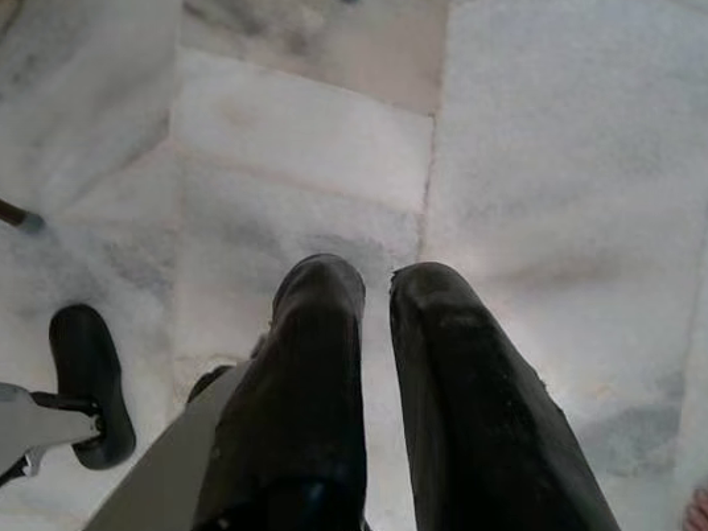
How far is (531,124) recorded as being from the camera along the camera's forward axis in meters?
0.62

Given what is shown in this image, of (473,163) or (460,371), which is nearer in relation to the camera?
(460,371)

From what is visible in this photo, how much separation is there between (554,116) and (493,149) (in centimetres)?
8.1

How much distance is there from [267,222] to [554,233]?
1.114 ft

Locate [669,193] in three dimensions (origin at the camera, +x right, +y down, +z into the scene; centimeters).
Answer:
(37.2, -8.5, 63.0)

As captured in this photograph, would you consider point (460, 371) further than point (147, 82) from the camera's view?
No

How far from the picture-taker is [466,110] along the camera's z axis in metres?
0.62

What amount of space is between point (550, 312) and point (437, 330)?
612 mm

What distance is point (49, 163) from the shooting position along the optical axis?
627mm

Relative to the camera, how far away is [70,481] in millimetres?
648

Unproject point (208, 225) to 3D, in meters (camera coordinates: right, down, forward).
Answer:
(-0.175, -0.048, 0.629)

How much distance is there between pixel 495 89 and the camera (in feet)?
2.04

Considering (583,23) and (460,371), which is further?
(583,23)

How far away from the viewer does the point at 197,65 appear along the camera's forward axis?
0.62m

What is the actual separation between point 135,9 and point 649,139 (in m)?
0.63

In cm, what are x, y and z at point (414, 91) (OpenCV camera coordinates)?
(7.0, -20.4, 62.1)

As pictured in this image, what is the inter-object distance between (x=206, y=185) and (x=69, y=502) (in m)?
0.42

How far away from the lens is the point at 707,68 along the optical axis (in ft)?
2.04

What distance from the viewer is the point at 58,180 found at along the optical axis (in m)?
0.63

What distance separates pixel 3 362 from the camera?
25.24 inches

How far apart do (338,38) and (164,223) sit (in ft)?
0.99
